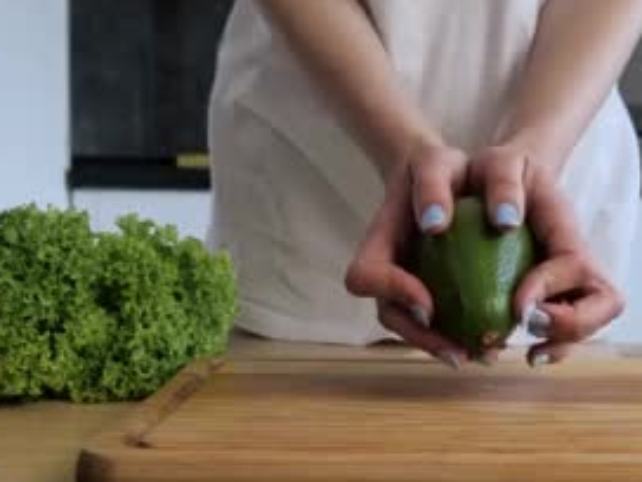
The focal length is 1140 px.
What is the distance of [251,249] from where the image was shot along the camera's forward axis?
3.92 feet

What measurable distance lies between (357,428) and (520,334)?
543mm

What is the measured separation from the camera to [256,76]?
1.18 meters

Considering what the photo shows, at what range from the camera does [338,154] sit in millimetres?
1132

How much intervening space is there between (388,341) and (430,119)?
0.24 meters

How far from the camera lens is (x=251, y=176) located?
1.20m

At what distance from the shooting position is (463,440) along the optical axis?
0.56 m

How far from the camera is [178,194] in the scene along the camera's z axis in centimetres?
221

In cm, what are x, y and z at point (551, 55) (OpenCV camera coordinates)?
(20, -16, 96)

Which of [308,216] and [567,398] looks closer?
[567,398]

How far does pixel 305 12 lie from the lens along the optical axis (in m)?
0.96

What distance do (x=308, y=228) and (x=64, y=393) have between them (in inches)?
17.1

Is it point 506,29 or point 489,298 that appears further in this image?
point 506,29

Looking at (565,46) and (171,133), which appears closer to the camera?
(565,46)

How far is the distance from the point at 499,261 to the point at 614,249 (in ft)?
1.80

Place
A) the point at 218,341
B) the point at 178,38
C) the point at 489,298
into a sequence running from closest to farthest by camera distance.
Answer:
the point at 489,298, the point at 218,341, the point at 178,38

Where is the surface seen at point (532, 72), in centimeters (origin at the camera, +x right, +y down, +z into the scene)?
(18, -14, 96)

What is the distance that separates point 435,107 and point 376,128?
0.29 metres

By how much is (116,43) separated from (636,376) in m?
2.02

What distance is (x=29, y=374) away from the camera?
0.75 m

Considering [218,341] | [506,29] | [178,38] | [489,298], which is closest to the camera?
[489,298]

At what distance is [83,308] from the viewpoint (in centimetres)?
74

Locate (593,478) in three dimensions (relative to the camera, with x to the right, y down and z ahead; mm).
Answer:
(120, 105, 497)
